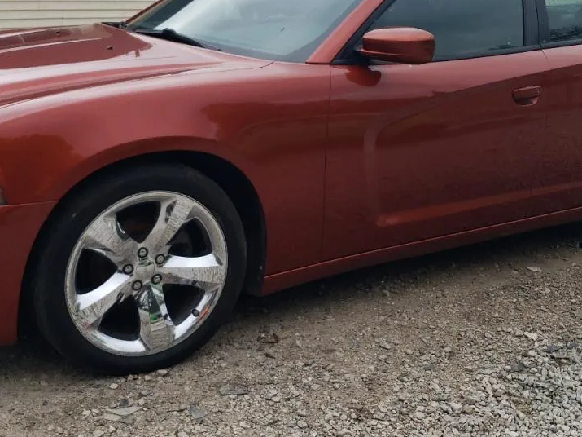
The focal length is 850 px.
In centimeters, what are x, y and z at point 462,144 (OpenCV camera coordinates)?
(74, -32, 366)

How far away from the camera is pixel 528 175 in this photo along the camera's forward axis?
3.98 metres

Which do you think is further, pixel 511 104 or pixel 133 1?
pixel 133 1

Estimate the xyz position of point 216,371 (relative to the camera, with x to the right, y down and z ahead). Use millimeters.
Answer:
(-274, 554, 3134)

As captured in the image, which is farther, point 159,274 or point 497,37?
point 497,37

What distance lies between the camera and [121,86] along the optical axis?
9.50 feet

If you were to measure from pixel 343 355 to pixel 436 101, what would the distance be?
3.66 ft

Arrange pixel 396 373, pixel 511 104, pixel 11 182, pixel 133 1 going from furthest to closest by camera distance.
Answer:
1. pixel 133 1
2. pixel 511 104
3. pixel 396 373
4. pixel 11 182

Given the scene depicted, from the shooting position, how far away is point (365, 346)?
3.37 metres

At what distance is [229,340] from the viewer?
338 centimetres

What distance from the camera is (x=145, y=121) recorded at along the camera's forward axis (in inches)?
112

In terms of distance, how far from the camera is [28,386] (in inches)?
117

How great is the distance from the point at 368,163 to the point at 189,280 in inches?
34.7

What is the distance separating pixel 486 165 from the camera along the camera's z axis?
379 cm

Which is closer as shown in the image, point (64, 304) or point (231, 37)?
point (64, 304)

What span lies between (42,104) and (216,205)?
70 centimetres

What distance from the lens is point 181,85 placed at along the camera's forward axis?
2.99 metres

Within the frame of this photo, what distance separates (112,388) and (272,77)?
49.7 inches

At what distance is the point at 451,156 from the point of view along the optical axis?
3.65 m

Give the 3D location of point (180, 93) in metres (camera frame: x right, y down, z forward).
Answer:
(-0.39, -0.44, 2.96)

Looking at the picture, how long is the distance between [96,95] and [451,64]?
63.0 inches

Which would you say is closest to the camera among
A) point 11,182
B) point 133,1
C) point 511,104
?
point 11,182

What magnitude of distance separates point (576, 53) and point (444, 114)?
36.6 inches
